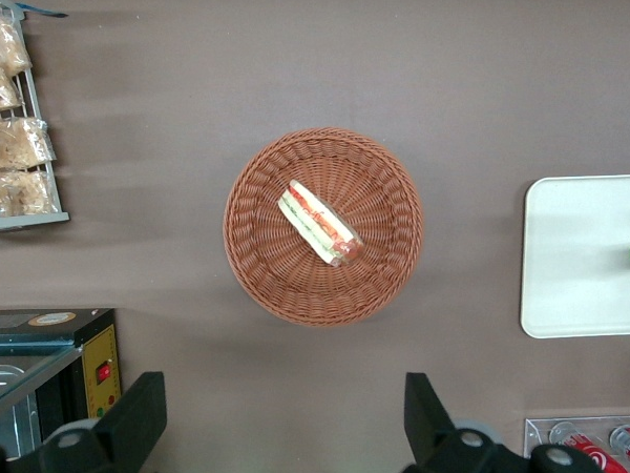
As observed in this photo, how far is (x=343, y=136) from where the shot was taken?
0.564 metres

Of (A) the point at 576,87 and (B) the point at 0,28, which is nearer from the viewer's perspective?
(B) the point at 0,28

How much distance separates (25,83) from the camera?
0.569 meters

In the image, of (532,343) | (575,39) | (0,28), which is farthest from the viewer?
(532,343)

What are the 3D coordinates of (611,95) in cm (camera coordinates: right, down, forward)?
(44.0, -21.0, 60.3)

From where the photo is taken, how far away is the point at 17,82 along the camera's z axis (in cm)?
56.3

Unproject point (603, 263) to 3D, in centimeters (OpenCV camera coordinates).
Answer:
(45.7, 4.2, 63.5)

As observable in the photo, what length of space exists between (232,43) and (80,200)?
0.324 m

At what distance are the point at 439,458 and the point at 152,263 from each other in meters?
0.608

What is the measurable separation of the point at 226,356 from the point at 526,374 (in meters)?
0.493

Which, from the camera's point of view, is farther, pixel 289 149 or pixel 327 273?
pixel 327 273

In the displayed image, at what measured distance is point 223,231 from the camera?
58.1cm

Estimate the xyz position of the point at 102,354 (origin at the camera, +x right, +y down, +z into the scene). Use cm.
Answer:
(-31.4, 17.4, 59.6)

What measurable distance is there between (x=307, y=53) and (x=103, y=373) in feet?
1.829

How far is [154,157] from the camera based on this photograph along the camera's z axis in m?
0.609

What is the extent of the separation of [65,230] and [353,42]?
51.4 centimetres

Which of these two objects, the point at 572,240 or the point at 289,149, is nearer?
the point at 289,149

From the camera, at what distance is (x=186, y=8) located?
584 mm

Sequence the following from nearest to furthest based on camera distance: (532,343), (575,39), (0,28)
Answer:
(0,28), (575,39), (532,343)

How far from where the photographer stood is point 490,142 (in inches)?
24.04

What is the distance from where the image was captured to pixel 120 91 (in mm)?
596

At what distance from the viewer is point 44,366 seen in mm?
489

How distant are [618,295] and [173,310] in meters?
0.711
